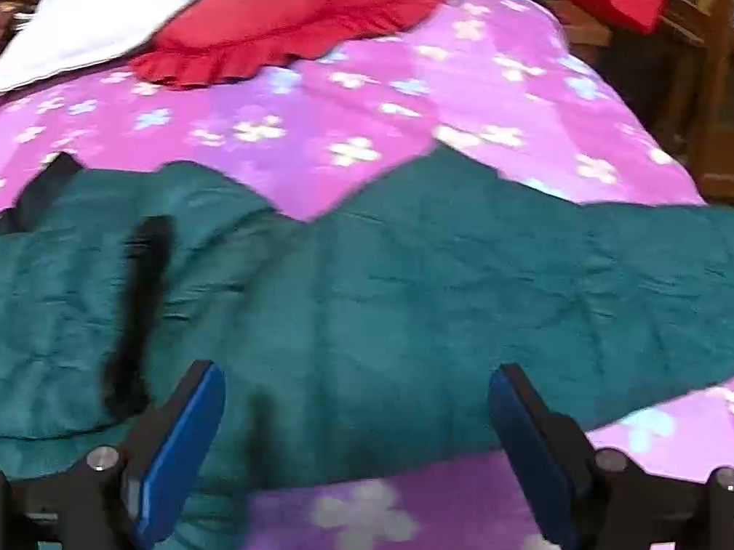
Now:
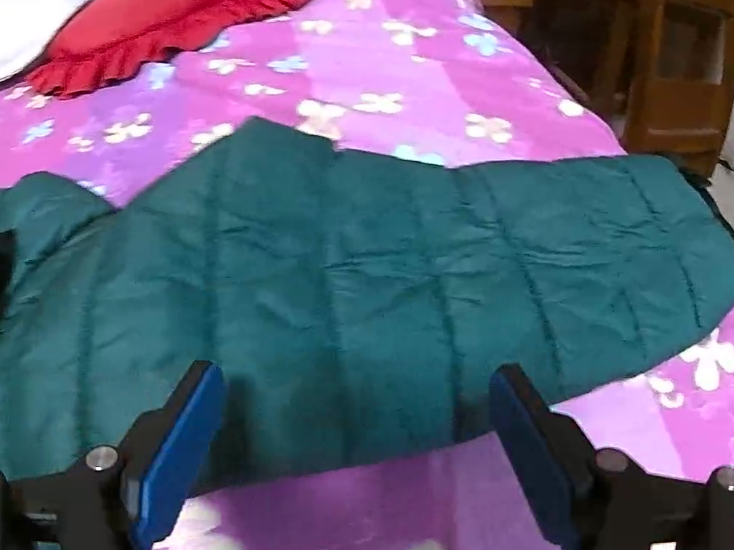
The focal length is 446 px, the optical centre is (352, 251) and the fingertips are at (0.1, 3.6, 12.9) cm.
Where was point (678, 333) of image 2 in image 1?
out of view
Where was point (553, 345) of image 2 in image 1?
[665, 356]
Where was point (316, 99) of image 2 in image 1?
[450, 125]
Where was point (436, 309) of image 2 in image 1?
[582, 322]
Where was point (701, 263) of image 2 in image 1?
out of view
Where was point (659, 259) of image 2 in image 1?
out of view
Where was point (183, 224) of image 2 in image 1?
[406, 234]
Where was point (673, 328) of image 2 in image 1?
out of view
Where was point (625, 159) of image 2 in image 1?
[709, 209]
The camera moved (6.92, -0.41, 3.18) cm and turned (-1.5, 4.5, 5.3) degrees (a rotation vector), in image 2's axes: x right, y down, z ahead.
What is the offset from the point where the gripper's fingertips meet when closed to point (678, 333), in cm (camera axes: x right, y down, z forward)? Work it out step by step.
Same point in image 1: out of view, so can't triangulate
Estimated depth ≈ 17.5 cm
Right of the camera ≈ 16.2 cm
Down from the camera ≈ 4.1 cm
Offset = (right, down, depth) − fingertips = (16.2, 4.1, 17.5) − (0.1, 3.6, 12.9) = (16.1, 0.5, 4.6) cm
If I closed now, would that point be between the fingertips? no
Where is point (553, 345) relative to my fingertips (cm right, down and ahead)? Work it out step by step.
Same point in image 1: (665, 356)
Lens distortion: too large to triangulate
Estimated depth ≈ 17.2 cm
Right of the camera ≈ 8.5 cm
Down from the camera ≈ 4.0 cm
Offset = (right, down, depth) − fingertips = (8.5, 4.0, 17.2) − (0.1, 3.6, 12.9) = (8.4, 0.4, 4.3) cm
If I closed now, would that point be between the fingertips? no
